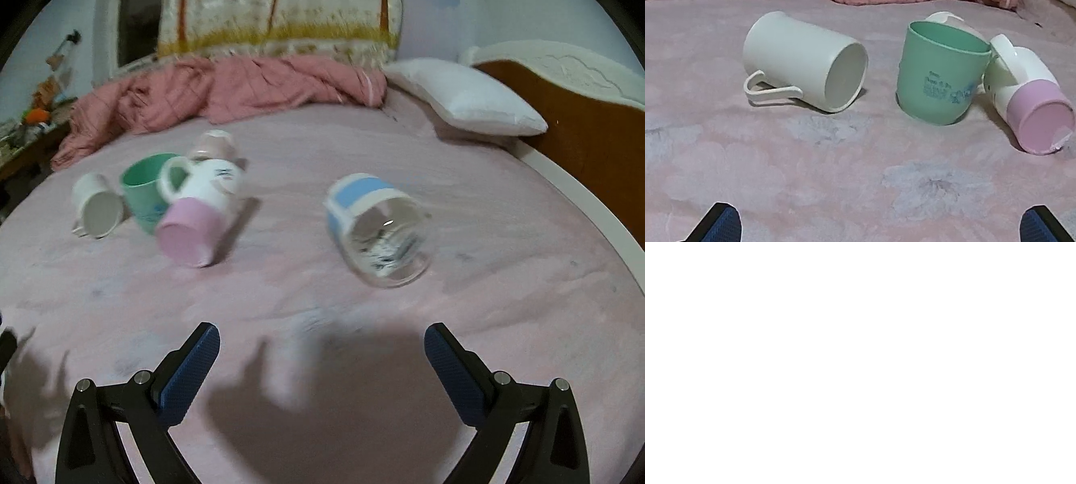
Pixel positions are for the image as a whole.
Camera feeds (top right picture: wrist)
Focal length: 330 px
End to end, the white mug at 806,62 spans about 12.8 cm.
The green cup at 942,72 appears at a camera distance of 30.1 cm.
